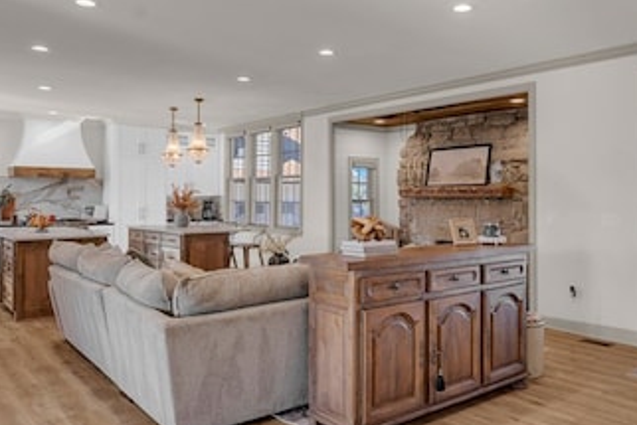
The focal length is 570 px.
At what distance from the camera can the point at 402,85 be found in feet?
22.1

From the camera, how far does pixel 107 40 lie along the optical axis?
496 cm

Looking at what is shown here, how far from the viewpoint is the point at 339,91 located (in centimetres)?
727

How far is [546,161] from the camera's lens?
548cm

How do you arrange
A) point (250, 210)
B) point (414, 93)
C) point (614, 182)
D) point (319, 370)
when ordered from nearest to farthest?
point (319, 370), point (614, 182), point (414, 93), point (250, 210)

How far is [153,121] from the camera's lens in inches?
410

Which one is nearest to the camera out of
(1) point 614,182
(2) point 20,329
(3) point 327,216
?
(1) point 614,182

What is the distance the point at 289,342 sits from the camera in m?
3.40

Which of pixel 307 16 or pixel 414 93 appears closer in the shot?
pixel 307 16

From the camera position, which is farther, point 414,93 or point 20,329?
point 414,93

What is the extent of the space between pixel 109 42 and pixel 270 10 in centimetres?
174

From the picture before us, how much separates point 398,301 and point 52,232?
4978 mm

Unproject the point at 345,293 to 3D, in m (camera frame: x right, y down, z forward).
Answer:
(0.15, 0.42, 3.00)

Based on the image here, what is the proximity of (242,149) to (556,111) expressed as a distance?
643cm

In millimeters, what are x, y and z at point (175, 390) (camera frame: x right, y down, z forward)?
(-723, 902, 3026)

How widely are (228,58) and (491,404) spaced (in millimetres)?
3846

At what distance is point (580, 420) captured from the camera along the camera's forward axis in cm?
334

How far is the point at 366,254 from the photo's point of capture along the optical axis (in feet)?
10.4

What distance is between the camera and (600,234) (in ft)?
16.6

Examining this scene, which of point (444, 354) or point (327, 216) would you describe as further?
point (327, 216)

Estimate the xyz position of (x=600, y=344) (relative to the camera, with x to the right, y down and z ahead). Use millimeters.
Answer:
(2471, 1149, 4944)

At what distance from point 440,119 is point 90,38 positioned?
5.03m

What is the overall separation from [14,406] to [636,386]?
4062 mm
